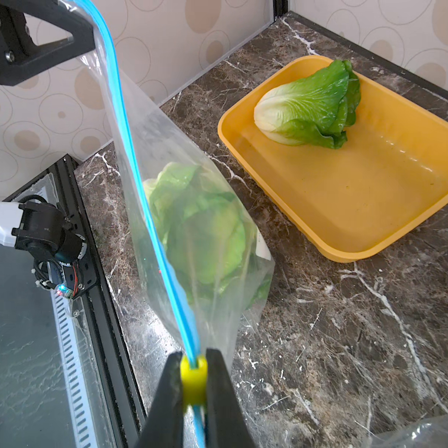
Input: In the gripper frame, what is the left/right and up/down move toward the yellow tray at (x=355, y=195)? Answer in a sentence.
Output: You'd move 270 millimetres to the right and 62 millimetres down.
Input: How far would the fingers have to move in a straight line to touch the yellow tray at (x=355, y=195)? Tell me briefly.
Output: Estimated at 436 millimetres.
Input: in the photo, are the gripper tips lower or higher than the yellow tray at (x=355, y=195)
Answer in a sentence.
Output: In the photo, the gripper tips appear lower than the yellow tray at (x=355, y=195).
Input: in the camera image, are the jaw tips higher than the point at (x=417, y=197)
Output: No.
